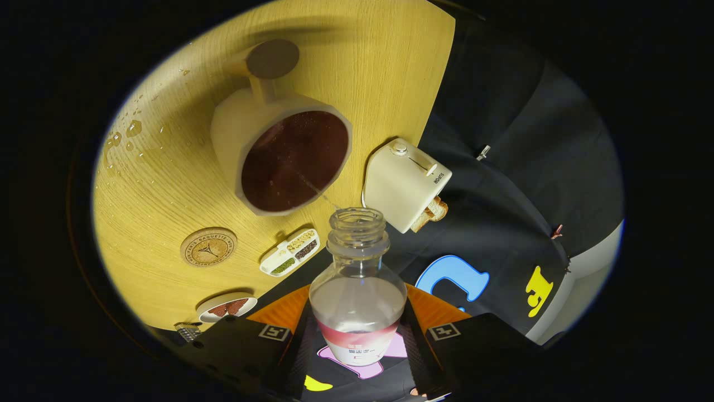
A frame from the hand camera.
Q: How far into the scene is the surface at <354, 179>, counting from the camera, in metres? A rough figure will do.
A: Approx. 0.40 metres
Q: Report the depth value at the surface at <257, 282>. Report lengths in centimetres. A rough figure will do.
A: Approx. 42 centimetres
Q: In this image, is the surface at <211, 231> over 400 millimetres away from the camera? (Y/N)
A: N
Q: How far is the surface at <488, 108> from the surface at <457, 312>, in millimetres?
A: Approx. 968 millimetres
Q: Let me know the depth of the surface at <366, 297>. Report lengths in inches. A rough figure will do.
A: Approx. 3 inches
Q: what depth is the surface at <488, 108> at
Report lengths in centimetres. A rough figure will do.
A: Approx. 58 centimetres
